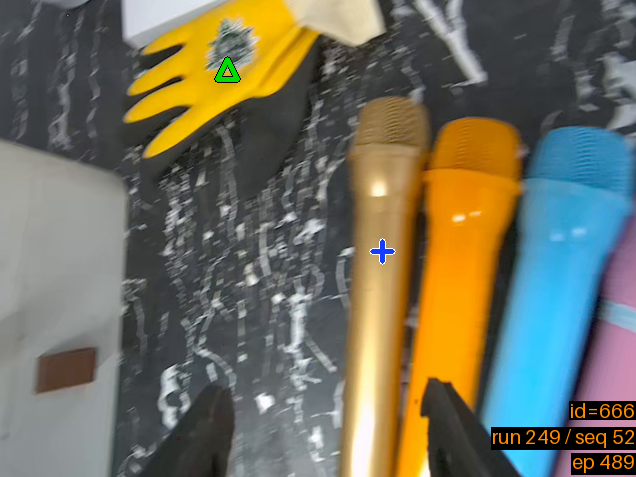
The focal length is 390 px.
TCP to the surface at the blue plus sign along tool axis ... 0.12 meters
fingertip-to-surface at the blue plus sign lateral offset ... right 0.03 meters
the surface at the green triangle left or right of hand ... left
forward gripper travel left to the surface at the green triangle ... 0.23 meters
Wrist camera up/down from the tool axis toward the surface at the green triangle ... up
